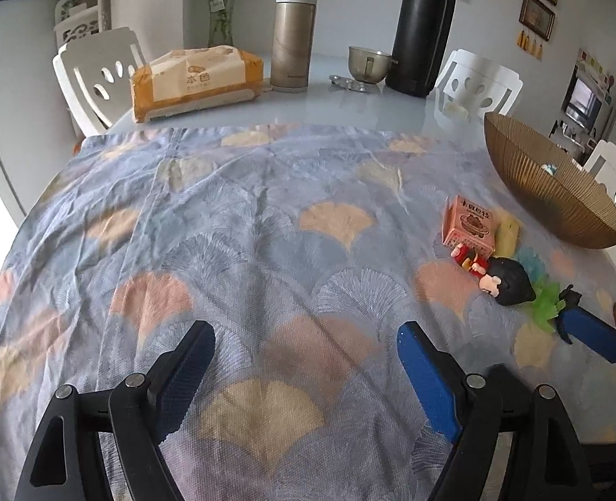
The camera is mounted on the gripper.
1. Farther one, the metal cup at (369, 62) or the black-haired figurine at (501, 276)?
The metal cup
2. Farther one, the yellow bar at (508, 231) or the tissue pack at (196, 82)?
The tissue pack
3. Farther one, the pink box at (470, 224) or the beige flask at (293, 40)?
The beige flask
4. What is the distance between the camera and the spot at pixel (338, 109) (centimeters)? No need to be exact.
38 centimeters
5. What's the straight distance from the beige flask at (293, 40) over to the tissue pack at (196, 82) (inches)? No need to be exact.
7 inches
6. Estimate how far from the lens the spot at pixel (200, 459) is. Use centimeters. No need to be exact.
9 centimeters
